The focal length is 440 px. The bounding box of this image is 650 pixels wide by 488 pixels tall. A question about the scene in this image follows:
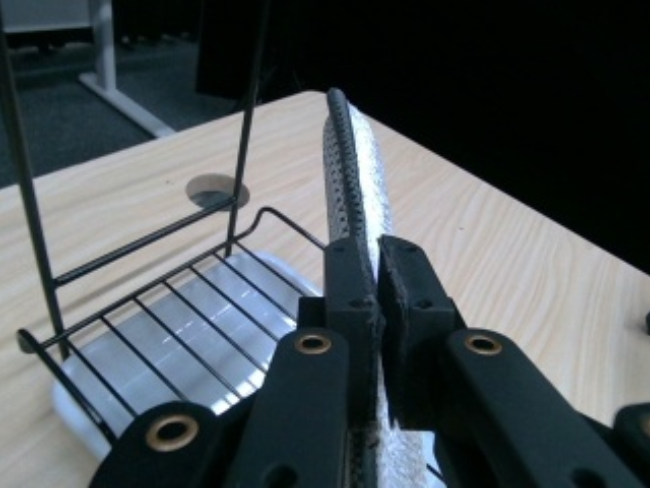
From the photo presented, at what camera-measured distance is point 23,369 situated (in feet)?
0.706

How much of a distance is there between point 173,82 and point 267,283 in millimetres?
1997

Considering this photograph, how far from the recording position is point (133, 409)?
204 mm

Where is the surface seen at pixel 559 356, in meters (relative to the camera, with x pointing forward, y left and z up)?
(0.317, -0.171, -0.082)

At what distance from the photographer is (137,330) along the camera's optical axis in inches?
9.15

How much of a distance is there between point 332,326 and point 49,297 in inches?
5.92

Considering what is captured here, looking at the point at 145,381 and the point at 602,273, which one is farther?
the point at 602,273

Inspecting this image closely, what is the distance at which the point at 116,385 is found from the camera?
21.0cm

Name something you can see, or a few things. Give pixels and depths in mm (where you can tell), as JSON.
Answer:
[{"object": "rack", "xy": [153, 306], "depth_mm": 247}, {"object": "thin speckled plate", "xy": [356, 173]}]

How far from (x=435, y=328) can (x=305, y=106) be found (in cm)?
46.7

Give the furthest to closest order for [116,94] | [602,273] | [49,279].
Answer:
[116,94] > [602,273] > [49,279]

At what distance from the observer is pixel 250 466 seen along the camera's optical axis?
0.157 ft

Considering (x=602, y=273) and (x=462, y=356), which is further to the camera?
(x=602, y=273)

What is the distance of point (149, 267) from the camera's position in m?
0.281

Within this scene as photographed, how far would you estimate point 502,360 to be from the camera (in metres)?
0.066

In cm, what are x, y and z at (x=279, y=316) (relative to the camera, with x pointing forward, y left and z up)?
(27.2, 2.8, -4.4)

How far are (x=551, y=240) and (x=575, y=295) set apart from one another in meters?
0.073

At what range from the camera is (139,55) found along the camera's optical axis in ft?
6.957
